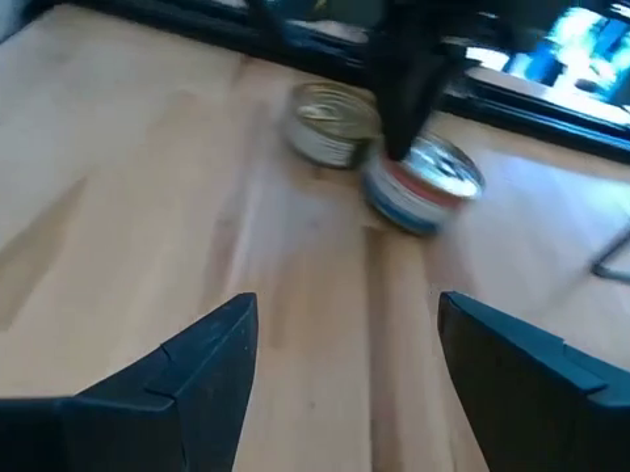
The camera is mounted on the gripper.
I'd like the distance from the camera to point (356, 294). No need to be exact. Close to 27cm.
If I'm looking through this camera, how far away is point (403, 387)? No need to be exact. Roughly 23cm from the viewpoint.
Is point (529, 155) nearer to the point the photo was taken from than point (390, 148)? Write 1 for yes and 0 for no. 0
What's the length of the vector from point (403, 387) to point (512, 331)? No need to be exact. approx 17cm
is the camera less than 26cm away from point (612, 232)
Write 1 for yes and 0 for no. 0
